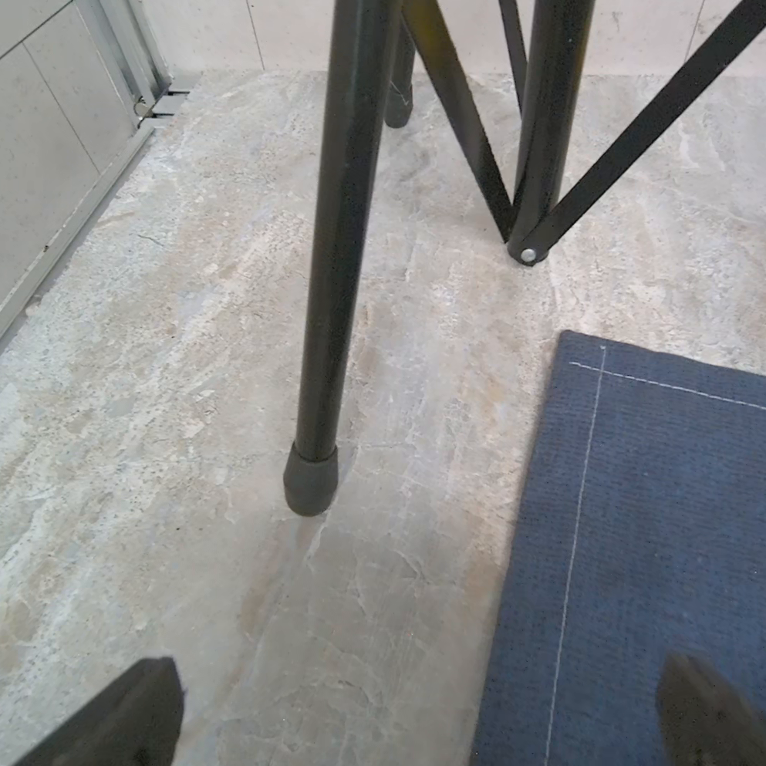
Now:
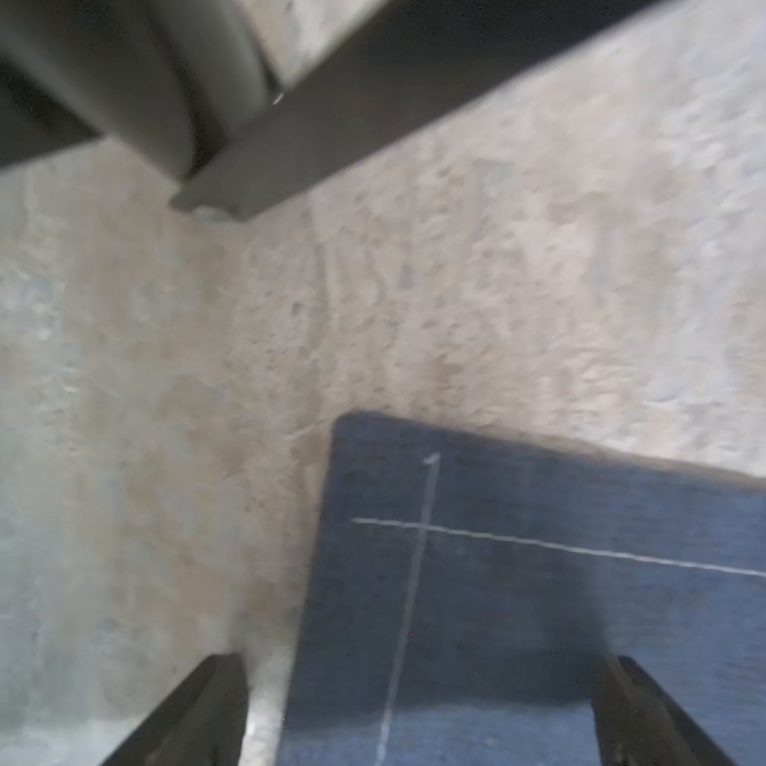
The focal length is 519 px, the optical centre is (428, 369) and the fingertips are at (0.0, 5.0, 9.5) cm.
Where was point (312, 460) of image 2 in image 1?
[548, 350]
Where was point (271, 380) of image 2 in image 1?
[533, 323]
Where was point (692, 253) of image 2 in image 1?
[709, 298]
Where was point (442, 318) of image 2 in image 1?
[603, 310]
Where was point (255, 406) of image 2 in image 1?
[526, 331]
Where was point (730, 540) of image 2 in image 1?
[761, 395]
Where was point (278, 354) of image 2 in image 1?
[535, 316]
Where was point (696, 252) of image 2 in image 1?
[711, 298]
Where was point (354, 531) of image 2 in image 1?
[568, 375]
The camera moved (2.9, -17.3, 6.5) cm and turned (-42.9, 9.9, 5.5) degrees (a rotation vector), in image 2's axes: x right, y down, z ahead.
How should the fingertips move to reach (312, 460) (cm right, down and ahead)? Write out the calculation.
Match in image 1: (548, 350)
Lens distortion: small
Without the rotation = (548, 350) rotated by (42.9, -9.9, -5.5) degrees = (454, -155)
Disparity in y = -155 - 460 = -615 px
Pixels from centre = -155 - 369 = -524 px
Depth = (focal length · move down - pixels from centre · move ahead) / disparity = (519 · (-17.3) - (-524) · 6.5) / (-615) = (-8978.7 - (-3406)) / (-615) = -5572.7 / (-615) = 9.1 cm
Right of the camera = (x - centre x) · depth / focal length = (312 - 428) · 9.1 / 519 = -2.0 cm
Down from the camera = (y - centre y) · depth / focal length = (460 - 369) · 9.1 / 519 = 1.6 cm
Offset = (right, down, depth) - fingertips = (-2.0, 1.6, 9.1) - (0.0, 5.0, 9.5) = (-2.0, -3.4, -0.4) cm
Between the fingers? no
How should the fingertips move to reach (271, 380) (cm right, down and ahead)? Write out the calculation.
Match in image 1: (533, 323)
Lens distortion: small
Without the rotation = (533, 323) rotated by (42.9, -9.9, -5.5) degrees = (433, -210)
Disparity in y = -210 - 380 = -590 px
Pixels from centre = -210 - 369 = -579 px
Depth = (focal length · move down - pixels from centre · move ahead) / disparity = (519 · (-17.3) - (-579) · 6.5) / (-590) = (-8978.7 - (-3763.5)) / (-590) = -5215.2 / (-590) = 8.8 cm
Right of the camera = (x - centre x) · depth / focal length = (271 - 428) · 8.8 / 519 = -2.7 cm
Down from the camera = (y - centre y) · depth / focal length = (380 - 369) · 8.8 / 519 = 0.2 cm
Offset = (right, down, depth) - fingertips = (-2.7, 0.2, 8.8) - (0.0, 5.0, 9.5) = (-2.7, -4.8, -0.7) cm
Between the fingers? no
